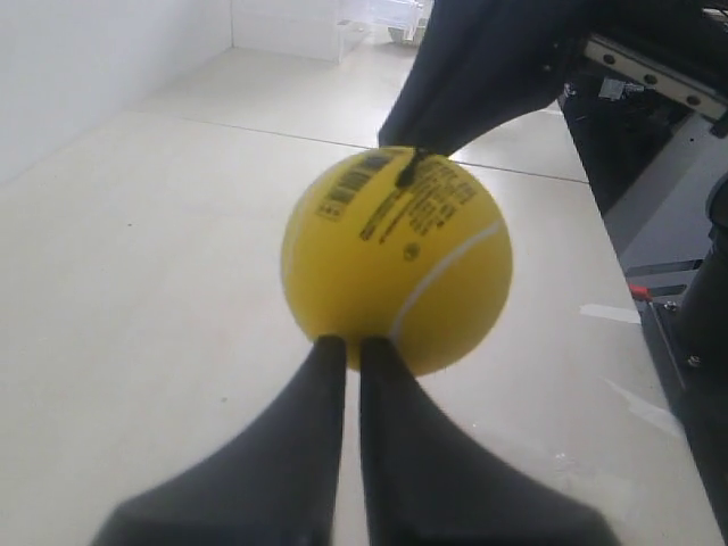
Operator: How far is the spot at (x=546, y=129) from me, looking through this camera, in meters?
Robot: approximately 0.948 meters
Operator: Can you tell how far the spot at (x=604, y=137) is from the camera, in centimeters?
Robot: approximately 125.3 centimeters
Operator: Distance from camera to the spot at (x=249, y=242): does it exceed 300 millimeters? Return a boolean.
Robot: true
